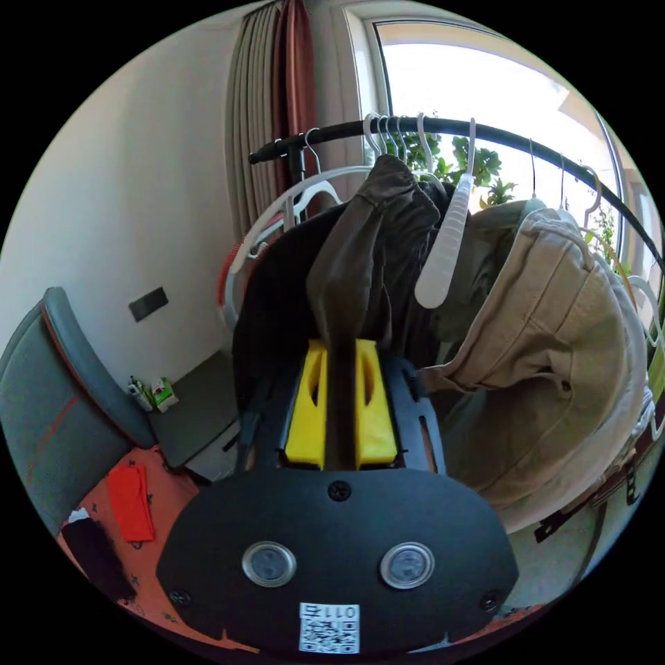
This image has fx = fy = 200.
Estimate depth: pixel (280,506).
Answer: Around 0.040m.
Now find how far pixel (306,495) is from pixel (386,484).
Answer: They're about 0.023m apart.
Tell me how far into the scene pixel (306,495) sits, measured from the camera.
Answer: Roughly 0.043m from the viewpoint.
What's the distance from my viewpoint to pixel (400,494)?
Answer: It's roughly 0.043m from the lens.
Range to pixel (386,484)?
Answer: 0.045m, roughly.
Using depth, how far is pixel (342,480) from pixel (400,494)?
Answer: About 0.017m.
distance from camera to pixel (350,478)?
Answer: I'd say 0.048m.
